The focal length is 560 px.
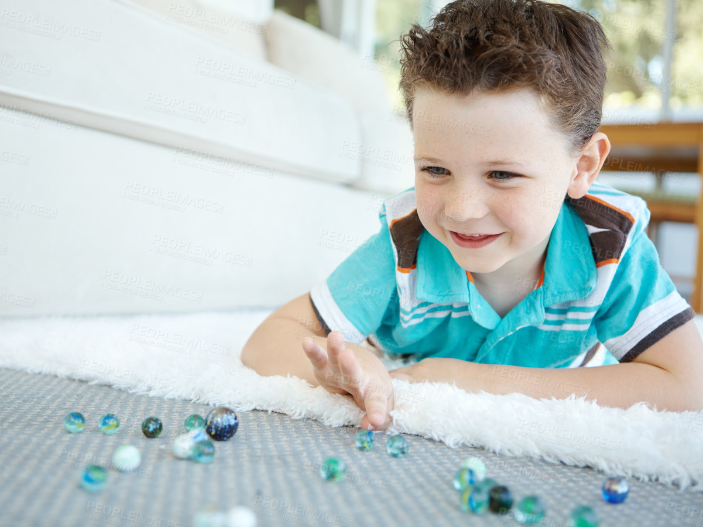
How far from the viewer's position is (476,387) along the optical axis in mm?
740

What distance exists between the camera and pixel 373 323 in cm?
88

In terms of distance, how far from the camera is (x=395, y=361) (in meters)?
1.04

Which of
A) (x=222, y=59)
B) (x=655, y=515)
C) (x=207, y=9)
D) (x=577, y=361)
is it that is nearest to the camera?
(x=655, y=515)

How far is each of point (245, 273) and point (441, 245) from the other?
2.10ft

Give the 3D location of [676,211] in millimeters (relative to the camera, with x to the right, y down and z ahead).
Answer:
(1403, -223, 2425)

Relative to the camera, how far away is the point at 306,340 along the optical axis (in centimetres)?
60

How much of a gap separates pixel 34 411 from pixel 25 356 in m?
0.25

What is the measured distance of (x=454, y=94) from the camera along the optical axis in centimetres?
69

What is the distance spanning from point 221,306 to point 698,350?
3.27 feet

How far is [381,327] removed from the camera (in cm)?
101

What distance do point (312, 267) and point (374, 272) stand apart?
69 cm

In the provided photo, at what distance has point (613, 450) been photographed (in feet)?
1.85

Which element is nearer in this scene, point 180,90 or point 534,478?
point 534,478

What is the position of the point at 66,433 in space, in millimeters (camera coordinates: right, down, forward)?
(-280, 168, 556)

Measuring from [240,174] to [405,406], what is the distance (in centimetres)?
84

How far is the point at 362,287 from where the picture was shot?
87cm

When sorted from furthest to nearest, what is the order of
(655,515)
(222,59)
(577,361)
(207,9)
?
(207,9) > (222,59) > (577,361) > (655,515)

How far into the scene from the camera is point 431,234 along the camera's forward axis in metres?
0.79

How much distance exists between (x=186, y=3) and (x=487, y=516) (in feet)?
6.28

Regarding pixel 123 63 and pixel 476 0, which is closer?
pixel 476 0

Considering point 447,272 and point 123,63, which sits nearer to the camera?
point 447,272

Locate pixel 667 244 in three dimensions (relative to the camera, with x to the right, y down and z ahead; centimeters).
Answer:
(232, -14, 413)
